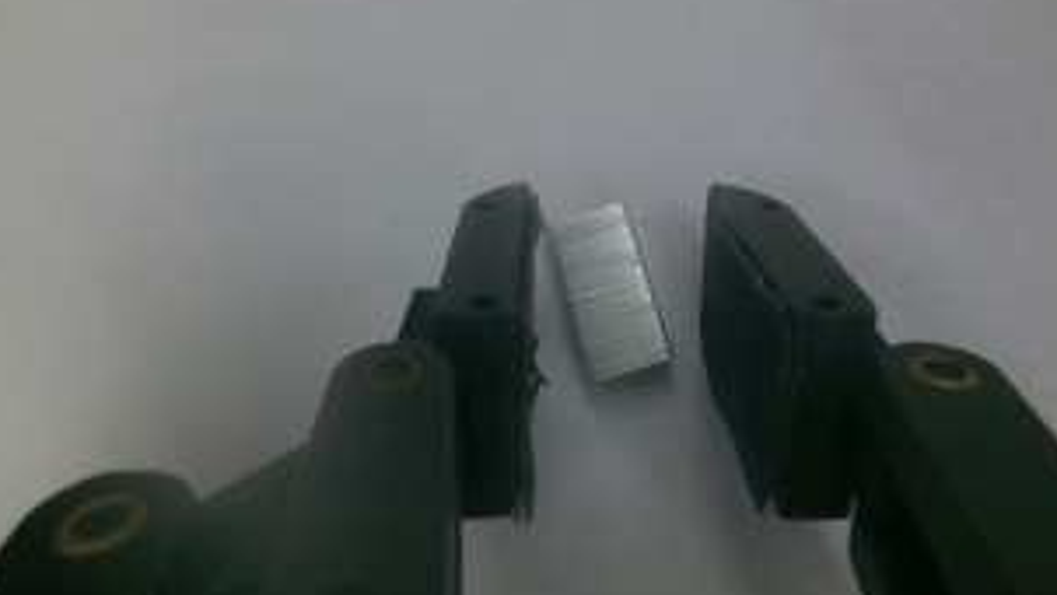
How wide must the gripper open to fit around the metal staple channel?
About 1.1 centimeters
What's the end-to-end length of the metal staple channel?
About 2.3 centimeters
